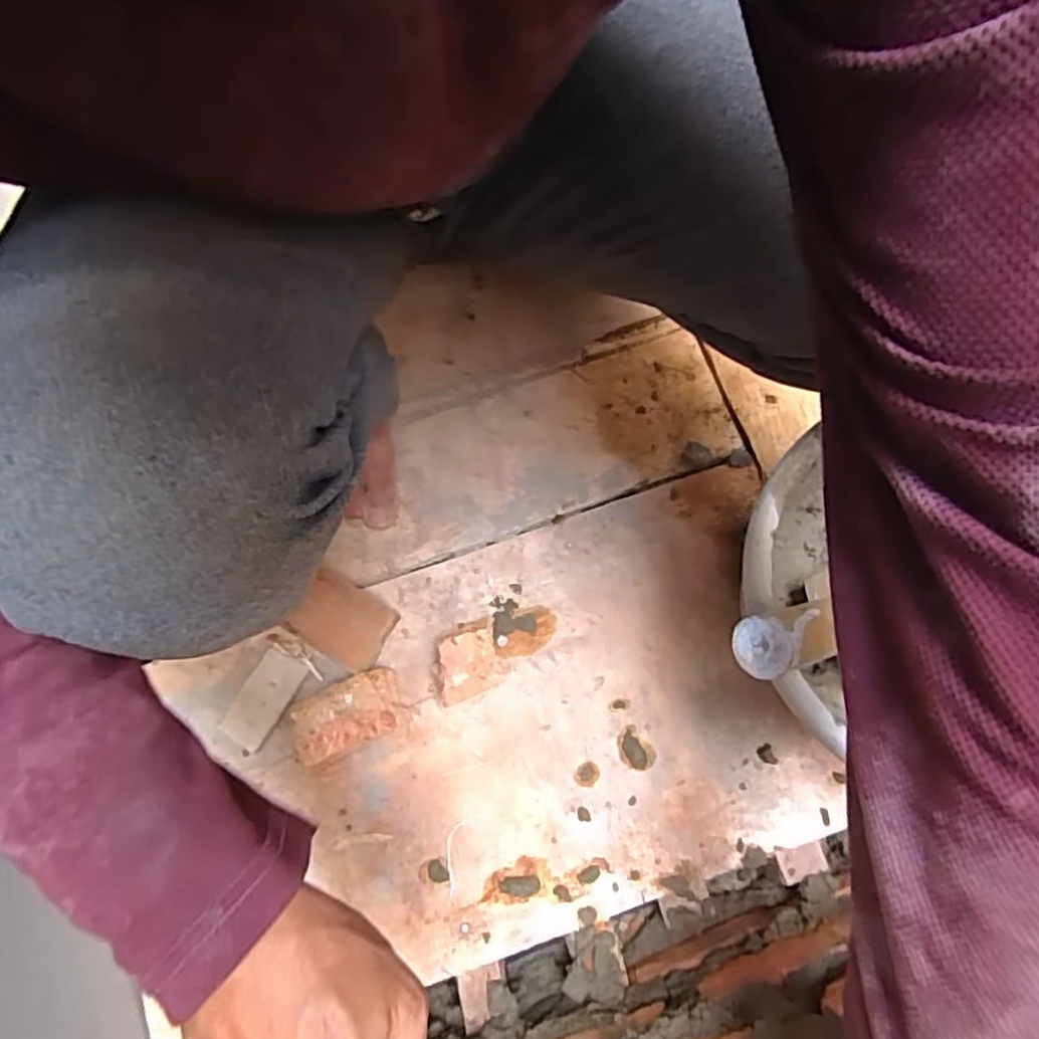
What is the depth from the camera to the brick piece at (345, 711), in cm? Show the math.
Edge pixels: (292, 740), (399, 692)
True span across the view ~ 8.9 cm
Span in the image = sqrt((399 - 292)**2 + (740 - 692)**2) = 117 px
Focal length ~ 670 px
Depth = focal length * true span / span in the image = 670 * 8.9 / 117 = 51.0 cm
